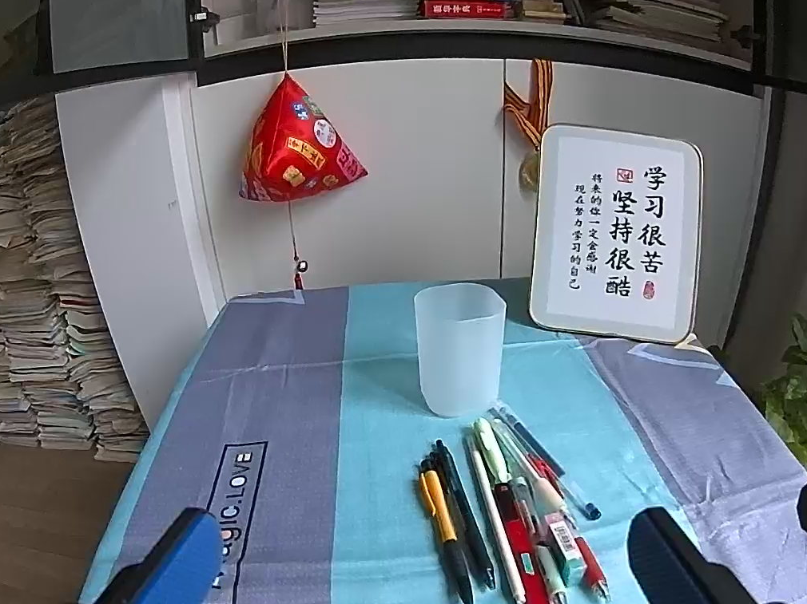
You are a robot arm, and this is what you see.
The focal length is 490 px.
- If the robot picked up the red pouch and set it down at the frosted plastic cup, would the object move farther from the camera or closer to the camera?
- Closer.
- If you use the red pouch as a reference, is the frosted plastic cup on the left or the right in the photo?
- Right.
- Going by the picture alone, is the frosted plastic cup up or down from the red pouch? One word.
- Down.
